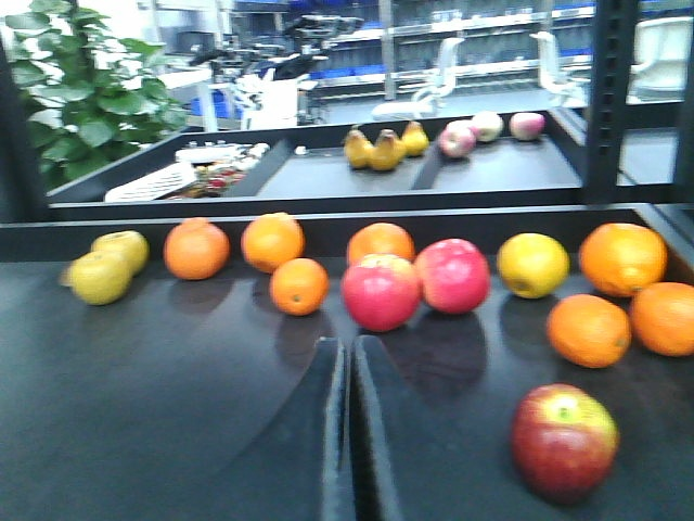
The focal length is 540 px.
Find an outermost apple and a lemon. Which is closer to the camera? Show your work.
Outermost apple: pixel (565, 436), depth ≈ 38.1 cm
Lemon: pixel (534, 263), depth ≈ 66.8 cm
Compare the depths: 38.1 < 66.8
Closer: outermost apple
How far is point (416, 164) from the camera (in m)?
1.40
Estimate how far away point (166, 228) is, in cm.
93.9
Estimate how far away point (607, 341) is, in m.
0.53
